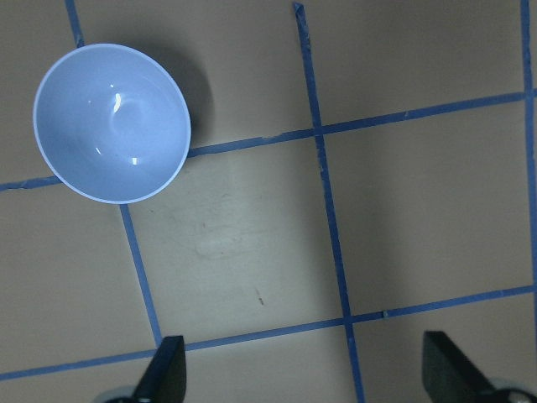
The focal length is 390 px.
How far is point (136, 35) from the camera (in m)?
0.418
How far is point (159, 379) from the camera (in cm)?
11.6
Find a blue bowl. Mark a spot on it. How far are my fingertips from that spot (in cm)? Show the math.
Where the fingertips would meet: at (300, 342), depth ≈ 16.0 cm
Blue bowl: at (112, 119), depth ≈ 42.4 cm
Forward = object depth - fingertip depth = 42.4 - 16.0 = 26.4 cm
Right of the fingertips ≈ -18.4 cm
Down from the fingertips ≈ -14.8 cm
Total distance = sqrt(forward^2 + right^2 + down^2) = sqrt(26.4^2 + (-18.4)^2 + (-14.8)^2) = 35.4 cm
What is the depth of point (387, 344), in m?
0.497
